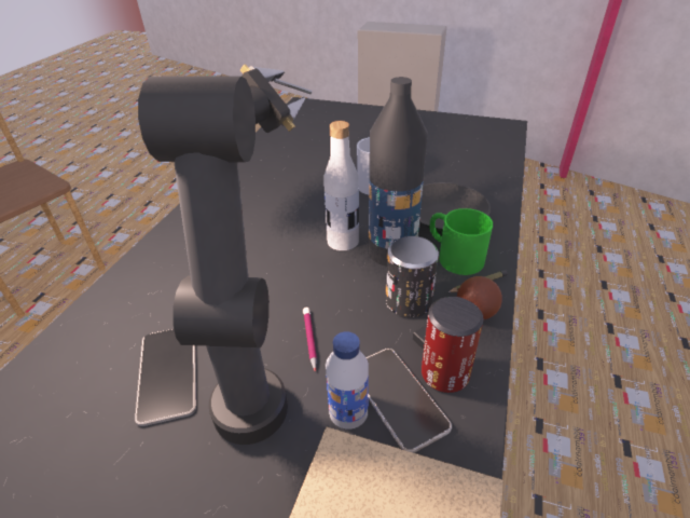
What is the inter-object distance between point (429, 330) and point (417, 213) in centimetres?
25.8

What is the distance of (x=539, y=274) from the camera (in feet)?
7.066

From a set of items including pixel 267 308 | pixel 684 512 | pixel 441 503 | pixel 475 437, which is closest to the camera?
pixel 441 503

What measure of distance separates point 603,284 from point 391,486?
1.979 metres

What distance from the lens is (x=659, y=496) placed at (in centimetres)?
139.2

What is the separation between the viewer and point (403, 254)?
2.250ft

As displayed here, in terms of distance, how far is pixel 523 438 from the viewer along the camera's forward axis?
1.543 m

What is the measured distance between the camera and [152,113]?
38.7cm

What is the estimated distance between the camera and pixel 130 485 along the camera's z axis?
0.547 metres

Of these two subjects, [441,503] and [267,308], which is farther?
[267,308]

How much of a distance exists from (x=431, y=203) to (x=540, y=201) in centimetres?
188.9

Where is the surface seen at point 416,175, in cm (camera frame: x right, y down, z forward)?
(11.1, -12.9, 72.6)

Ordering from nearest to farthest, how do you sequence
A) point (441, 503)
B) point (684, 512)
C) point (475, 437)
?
point (441, 503) → point (475, 437) → point (684, 512)

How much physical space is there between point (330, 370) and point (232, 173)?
0.818ft

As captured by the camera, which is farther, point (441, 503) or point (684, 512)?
point (684, 512)

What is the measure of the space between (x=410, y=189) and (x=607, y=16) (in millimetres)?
2208

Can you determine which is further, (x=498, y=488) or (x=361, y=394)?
(x=361, y=394)

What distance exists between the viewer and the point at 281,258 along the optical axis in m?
0.858

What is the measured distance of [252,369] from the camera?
0.531 metres

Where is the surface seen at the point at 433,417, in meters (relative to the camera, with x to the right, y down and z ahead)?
(0.112, 0.200, 0.595)

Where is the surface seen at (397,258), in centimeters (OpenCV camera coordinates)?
(7.5, -0.1, 67.9)

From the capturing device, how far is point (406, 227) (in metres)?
0.781

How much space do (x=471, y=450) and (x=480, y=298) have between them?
0.215 m
